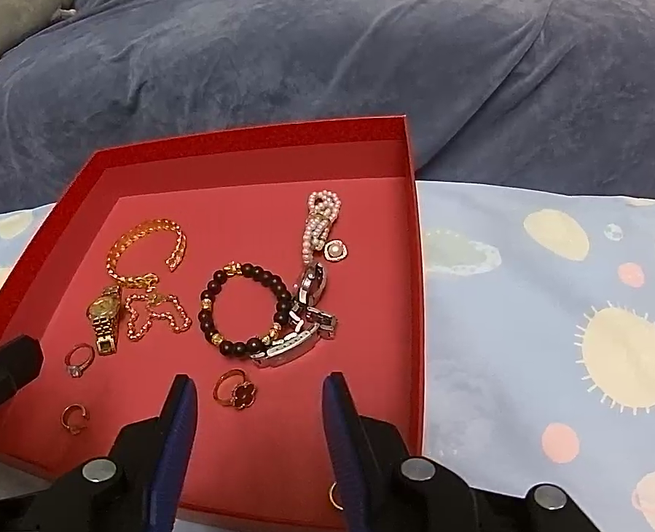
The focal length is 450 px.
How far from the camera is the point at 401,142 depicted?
0.286 m

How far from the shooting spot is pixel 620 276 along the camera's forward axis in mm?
237

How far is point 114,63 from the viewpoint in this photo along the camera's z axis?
0.686m

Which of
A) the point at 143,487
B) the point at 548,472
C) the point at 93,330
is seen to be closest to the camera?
the point at 143,487

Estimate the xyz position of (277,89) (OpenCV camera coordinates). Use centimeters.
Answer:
(-7.3, -28.1, 67.3)

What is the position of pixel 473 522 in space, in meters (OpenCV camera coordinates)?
(0.027, 0.044, 0.067)

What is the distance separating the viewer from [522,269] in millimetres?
250

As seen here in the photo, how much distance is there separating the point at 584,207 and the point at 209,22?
0.655 m

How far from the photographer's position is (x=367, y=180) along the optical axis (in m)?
0.312

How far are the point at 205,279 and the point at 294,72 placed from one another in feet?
1.622

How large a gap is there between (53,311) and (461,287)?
0.869ft

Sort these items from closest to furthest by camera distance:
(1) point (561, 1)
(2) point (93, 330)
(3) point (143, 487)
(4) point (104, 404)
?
1. (3) point (143, 487)
2. (4) point (104, 404)
3. (2) point (93, 330)
4. (1) point (561, 1)

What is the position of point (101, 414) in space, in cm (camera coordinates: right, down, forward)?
(-12.1, 8.3, 21.3)

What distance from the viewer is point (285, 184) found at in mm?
322

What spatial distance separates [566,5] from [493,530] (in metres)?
0.793

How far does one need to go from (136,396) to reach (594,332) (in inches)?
10.00

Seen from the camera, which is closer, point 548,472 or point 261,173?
point 548,472

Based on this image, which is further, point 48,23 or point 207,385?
point 48,23

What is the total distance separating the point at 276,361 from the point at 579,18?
716 millimetres

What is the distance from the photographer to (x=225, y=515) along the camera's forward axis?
0.130m

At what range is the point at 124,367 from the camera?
0.767 feet

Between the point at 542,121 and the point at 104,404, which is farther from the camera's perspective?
the point at 542,121

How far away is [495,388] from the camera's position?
0.202 metres
